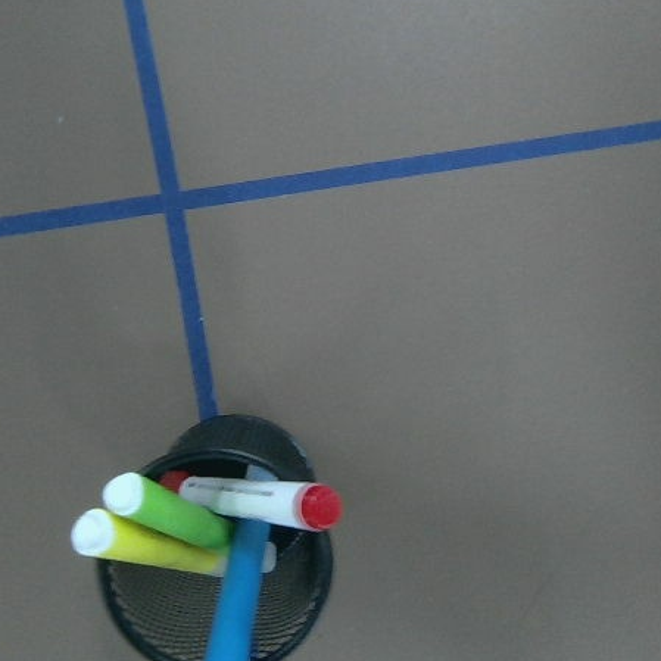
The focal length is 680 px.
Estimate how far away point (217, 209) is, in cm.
35.2
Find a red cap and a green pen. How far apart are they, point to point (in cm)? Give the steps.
Red cap: at (321, 507), depth ≈ 22.8 cm
Green pen: at (131, 496), depth ≈ 23.9 cm
Gap in the image plane ≈ 6.7 cm
Depth gap = 23.9 - 22.8 = 1.1 cm
Straight-line distance = √(gap in the image plane² + depth gap²) = √(6.7² + 1.1²) = 6.8 cm
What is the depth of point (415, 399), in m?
0.358
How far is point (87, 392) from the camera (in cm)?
35.1
